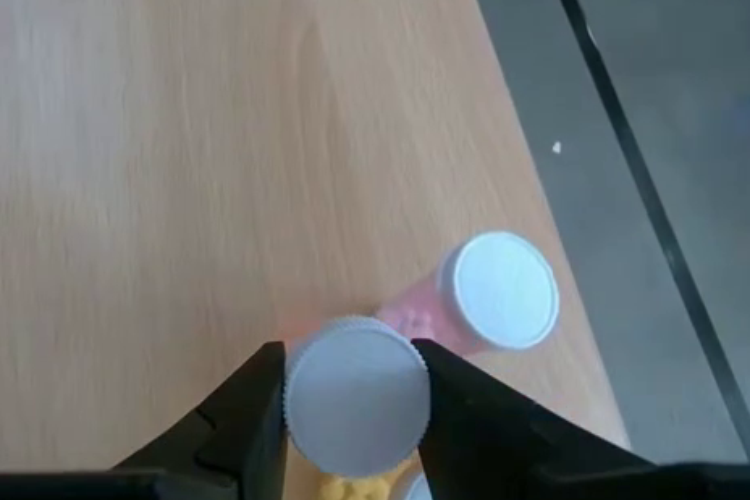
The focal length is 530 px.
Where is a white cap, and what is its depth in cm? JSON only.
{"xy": [356, 392], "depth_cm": 8.7}
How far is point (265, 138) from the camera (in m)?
0.175
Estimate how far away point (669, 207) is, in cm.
157.4
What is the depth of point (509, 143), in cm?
20.1
